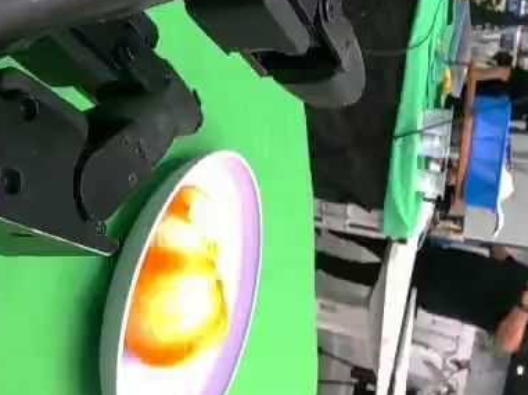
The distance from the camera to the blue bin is forty-seven inches.
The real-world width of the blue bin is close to three inches.
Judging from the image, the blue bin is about ten inches long.
